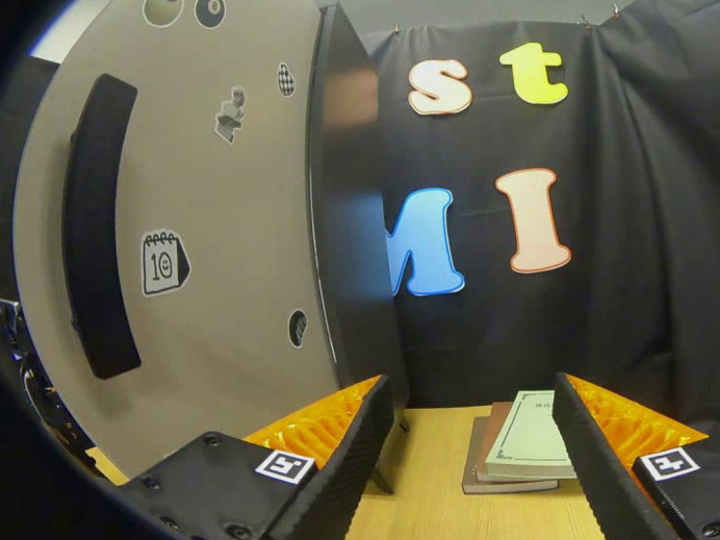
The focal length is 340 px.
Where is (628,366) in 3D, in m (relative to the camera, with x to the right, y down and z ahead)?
(0.702, 0.336, 0.655)

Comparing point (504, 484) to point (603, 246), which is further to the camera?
point (603, 246)

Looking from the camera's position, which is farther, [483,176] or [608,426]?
[483,176]

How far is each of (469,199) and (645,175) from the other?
48.9 centimetres

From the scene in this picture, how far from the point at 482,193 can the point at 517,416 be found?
624 mm

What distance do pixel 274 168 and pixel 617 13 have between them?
1.159 m

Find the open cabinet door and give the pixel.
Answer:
[219, 234]

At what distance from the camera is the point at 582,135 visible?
2.288ft

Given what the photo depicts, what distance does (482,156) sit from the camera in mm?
799

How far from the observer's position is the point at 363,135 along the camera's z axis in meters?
0.590

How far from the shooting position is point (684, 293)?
0.475 m

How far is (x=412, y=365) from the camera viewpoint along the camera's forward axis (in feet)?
2.874

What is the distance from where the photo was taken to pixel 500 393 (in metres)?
0.813

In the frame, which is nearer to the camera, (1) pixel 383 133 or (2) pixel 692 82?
(2) pixel 692 82

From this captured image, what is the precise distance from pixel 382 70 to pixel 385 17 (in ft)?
1.177

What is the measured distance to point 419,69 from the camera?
2.773ft

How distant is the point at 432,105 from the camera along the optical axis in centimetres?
83.3

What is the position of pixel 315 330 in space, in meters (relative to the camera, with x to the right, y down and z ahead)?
(-0.056, 0.081, 0.392)
